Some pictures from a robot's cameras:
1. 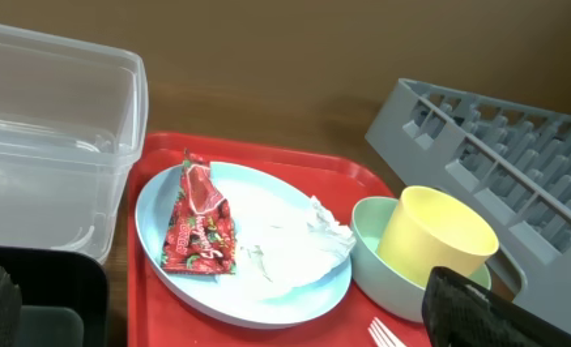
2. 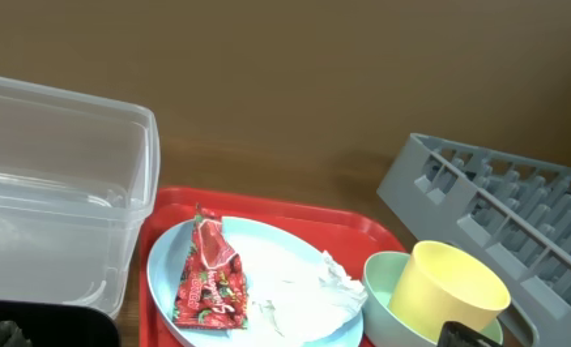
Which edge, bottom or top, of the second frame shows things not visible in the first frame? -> top
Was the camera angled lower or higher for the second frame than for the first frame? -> higher
